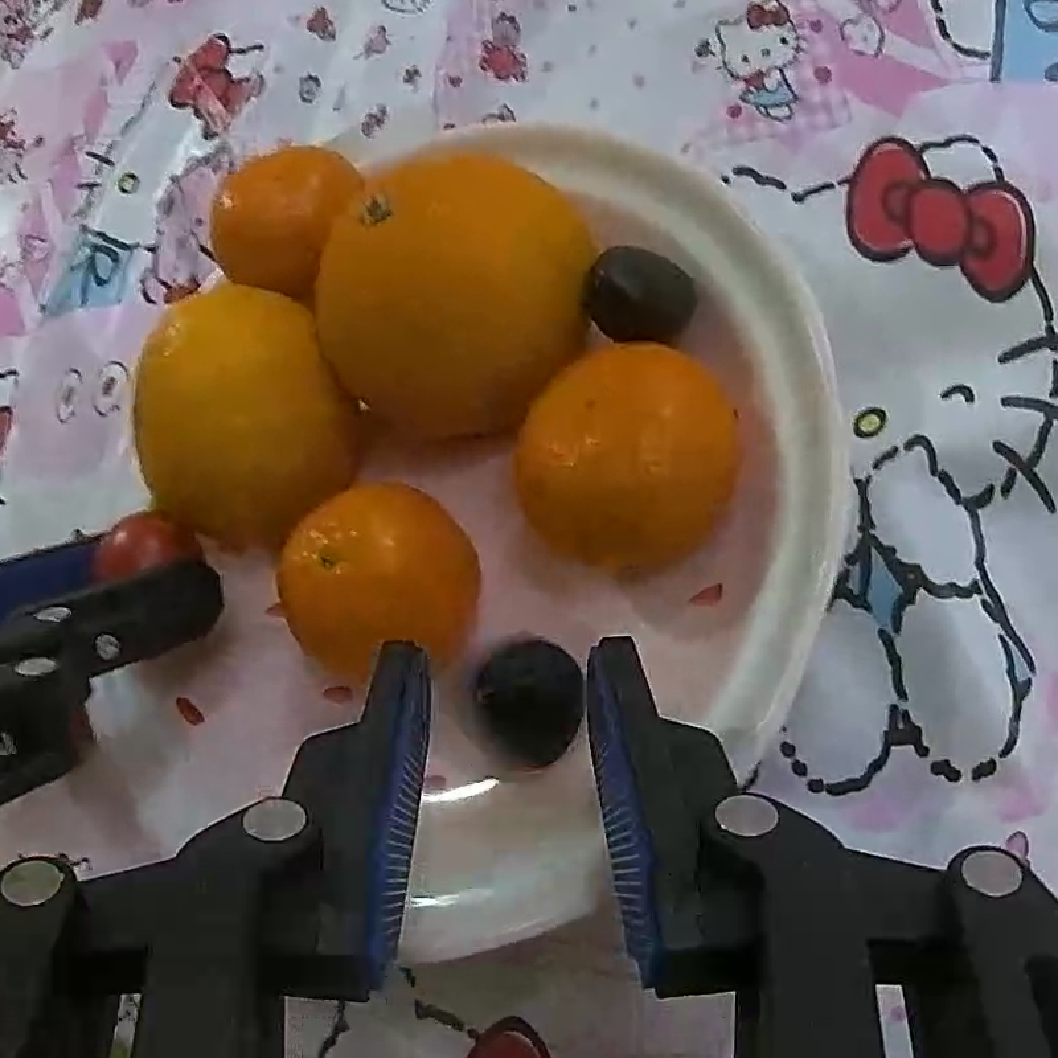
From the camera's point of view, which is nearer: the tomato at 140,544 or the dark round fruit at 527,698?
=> It's the dark round fruit.
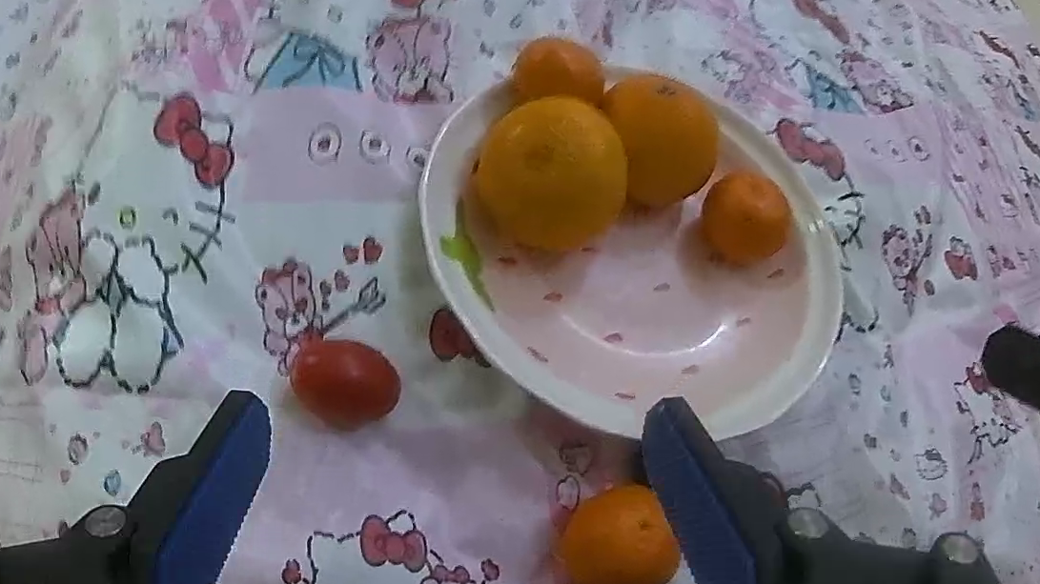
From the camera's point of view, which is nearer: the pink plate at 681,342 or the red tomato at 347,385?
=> It's the red tomato.
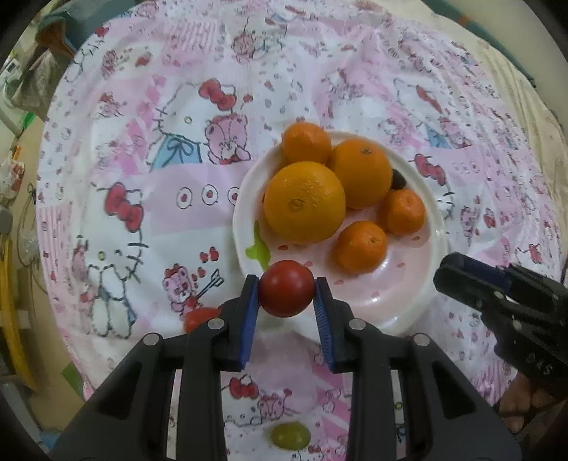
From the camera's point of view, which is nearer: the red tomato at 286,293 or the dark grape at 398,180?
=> It's the red tomato.
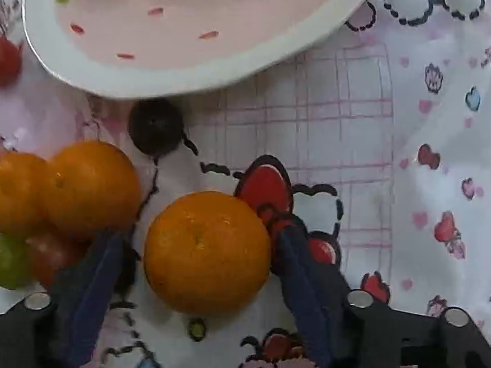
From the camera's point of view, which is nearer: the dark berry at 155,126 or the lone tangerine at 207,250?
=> It's the lone tangerine.
